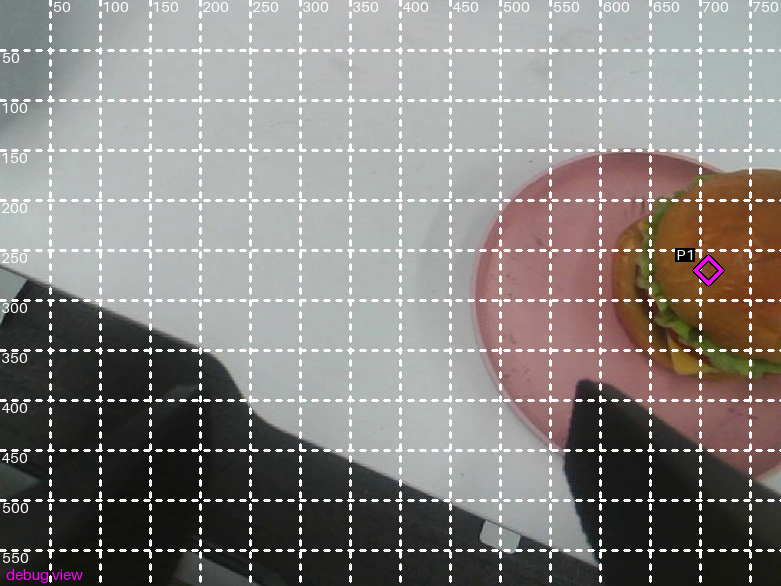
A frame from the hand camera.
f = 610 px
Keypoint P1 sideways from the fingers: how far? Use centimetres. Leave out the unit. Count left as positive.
-15.9
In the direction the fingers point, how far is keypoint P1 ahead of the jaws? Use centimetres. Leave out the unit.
17.6
